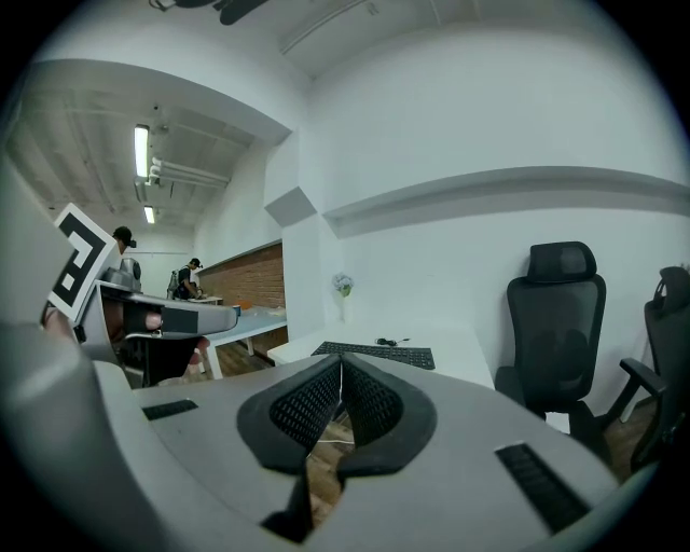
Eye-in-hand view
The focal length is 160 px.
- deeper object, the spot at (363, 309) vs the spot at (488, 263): the spot at (363, 309)
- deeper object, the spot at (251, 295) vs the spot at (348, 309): the spot at (251, 295)
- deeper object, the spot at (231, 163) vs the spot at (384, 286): the spot at (231, 163)
